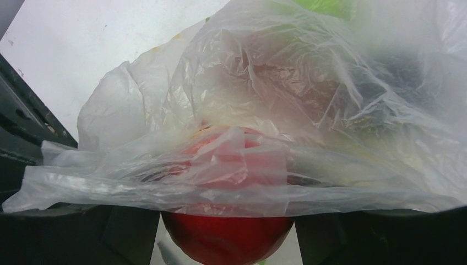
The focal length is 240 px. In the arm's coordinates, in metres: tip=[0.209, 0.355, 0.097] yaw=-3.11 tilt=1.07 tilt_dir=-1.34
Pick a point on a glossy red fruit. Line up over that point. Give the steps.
Glossy red fruit: at (225, 240)
Spot straight below the gripper: (259, 165)
Gap right in the picture ≈ 0.018 m (measured parallel to the ground, though from here the point appears left of the landing spot)
Gap up in the picture ≈ -0.034 m
Picture right, in the arm's axes = (cos(yaw), sin(yaw)) = (cos(-3.11), sin(-3.11)) = (-1.000, -0.032)
Picture up, in the arm's axes = (-sin(yaw), cos(yaw)) = (0.032, -1.000)
Move = gap right * picture right + gap up * picture up = 0.018 * (-1.000, -0.032) + (-0.034) * (0.032, -1.000) = (-0.019, 0.033) m
Target = tip + move = (0.209, 0.355) + (-0.019, 0.033) = (0.190, 0.388) m
Distance to move = sqrt((-0.019)^2 + 0.033^2) = 0.038 m
Lined up before the move (within 0.02 m)? 0.038 >= 0.02, so no
